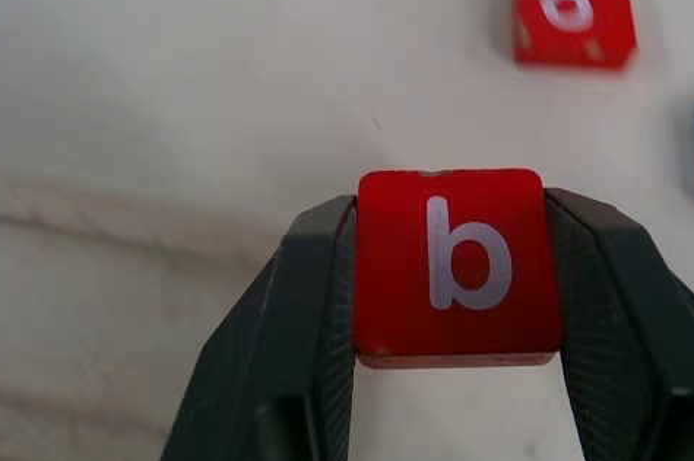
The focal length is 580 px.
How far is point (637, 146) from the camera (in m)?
0.15
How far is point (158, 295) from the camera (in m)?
0.13
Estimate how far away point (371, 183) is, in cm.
10.1
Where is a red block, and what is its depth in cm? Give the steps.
Position in the image: (456, 289)
Edges: (455, 171), (458, 366)
Size in the image = sqrt((458 - 455)^2 + (366 - 171)^2) = 195 px
Actual size: about 3.2 cm
Distance = focal length * actual size / size in the image = 580 * 3.2 / 195 = 9.5 cm
